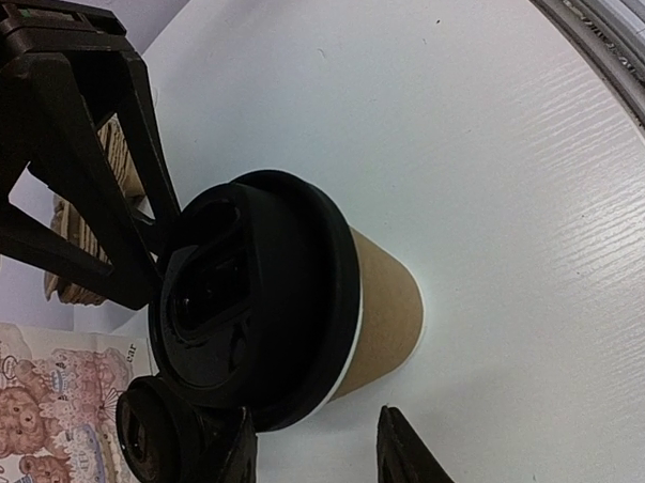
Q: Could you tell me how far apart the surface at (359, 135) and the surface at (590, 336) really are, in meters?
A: 0.173
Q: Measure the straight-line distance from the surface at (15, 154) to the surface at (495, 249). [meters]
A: 0.189
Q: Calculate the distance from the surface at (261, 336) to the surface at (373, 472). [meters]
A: 0.137
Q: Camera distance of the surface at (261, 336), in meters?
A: 0.087
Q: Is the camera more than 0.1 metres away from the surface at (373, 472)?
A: yes
